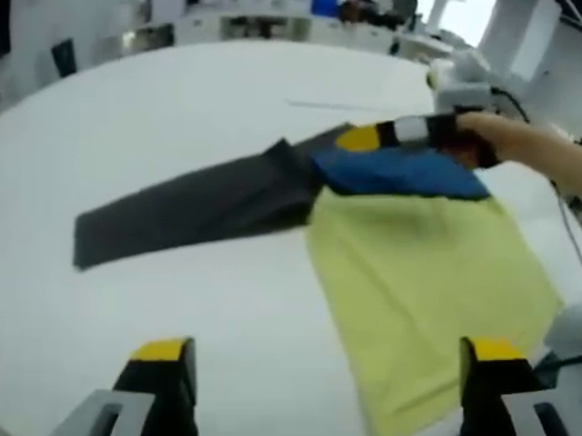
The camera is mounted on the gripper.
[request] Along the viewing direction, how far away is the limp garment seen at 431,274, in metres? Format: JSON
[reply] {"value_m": 0.260}
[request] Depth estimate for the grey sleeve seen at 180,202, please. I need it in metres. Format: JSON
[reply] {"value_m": 0.298}
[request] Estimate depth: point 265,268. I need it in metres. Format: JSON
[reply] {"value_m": 0.255}
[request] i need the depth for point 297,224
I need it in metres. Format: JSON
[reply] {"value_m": 0.294}
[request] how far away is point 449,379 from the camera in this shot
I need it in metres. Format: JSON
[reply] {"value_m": 0.183}
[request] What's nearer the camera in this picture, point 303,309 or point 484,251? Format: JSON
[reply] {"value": "point 303,309"}
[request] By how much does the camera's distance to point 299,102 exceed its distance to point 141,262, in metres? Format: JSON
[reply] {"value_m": 0.251}
